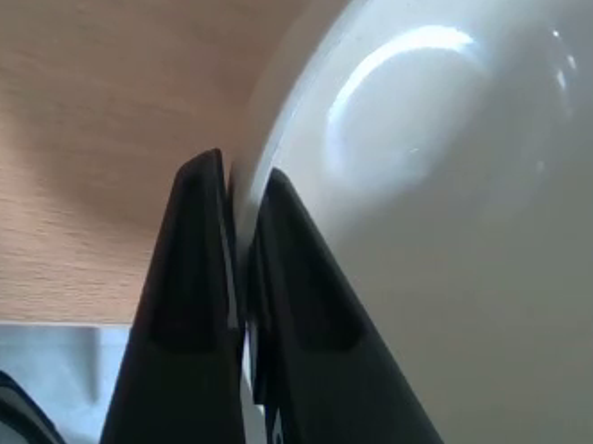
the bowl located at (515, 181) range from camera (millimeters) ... 178
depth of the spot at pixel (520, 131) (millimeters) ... 173
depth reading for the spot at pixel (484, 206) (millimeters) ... 179
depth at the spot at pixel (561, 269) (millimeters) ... 181
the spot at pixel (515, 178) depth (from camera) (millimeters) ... 178
